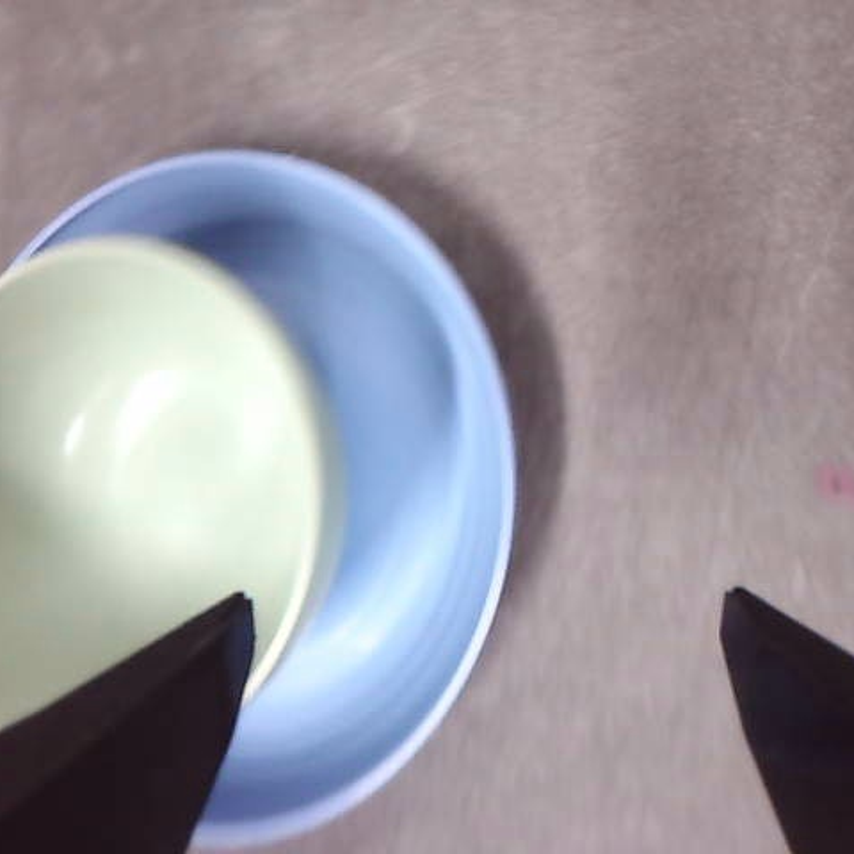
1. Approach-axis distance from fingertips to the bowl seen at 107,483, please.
146 millimetres.
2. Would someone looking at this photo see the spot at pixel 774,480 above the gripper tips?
Yes.
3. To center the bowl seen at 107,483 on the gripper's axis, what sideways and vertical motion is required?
Move 130 millimetres to the left and 47 millimetres down.
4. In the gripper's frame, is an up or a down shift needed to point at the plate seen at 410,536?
Move down.
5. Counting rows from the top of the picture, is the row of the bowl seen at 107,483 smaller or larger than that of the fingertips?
The row number is smaller for the bowl seen at 107,483.
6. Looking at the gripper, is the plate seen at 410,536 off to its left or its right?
Left, I think.
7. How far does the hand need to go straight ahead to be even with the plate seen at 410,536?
About 110 millimetres.
